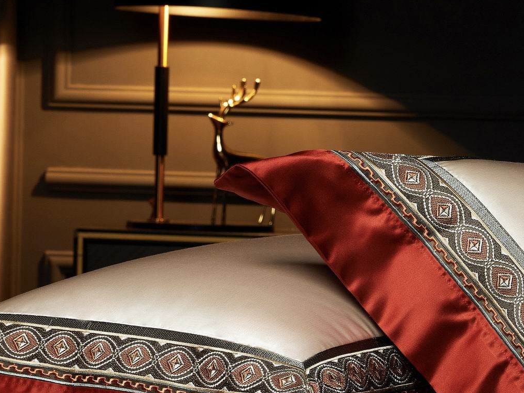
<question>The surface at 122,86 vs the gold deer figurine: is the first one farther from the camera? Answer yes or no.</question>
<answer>Yes.</answer>
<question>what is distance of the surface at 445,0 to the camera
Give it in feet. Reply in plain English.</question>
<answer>Relative to the camera, the surface at 445,0 sits at a depth of 12.0ft.</answer>
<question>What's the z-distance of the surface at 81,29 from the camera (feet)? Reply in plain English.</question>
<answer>The surface at 81,29 sits 12.1ft from the camera.</answer>
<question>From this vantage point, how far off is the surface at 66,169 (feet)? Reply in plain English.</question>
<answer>The range from the camera to the surface at 66,169 is 12.3ft.</answer>
